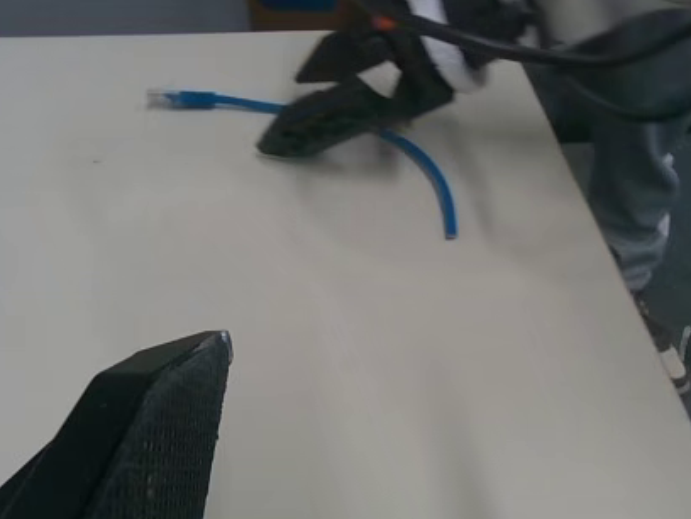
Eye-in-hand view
Of pixel [276, 128] and pixel [425, 31], the one farther from the camera is pixel [276, 128].
The distance from the camera to pixel [131, 358] comes out to 8.9 centimetres.
The range from the camera to pixel [500, 433] is 22.2 centimetres.
The Euclidean distance from pixel [524, 228] to pixel [524, 319] measures 6.4 centimetres.
The range from the camera to pixel [652, 360] is 24.7 centimetres.
Looking through the camera, pixel [524, 319] is about 26.6 centimetres away.
The camera sees pixel [524, 228] at a depth of 31.5 centimetres.
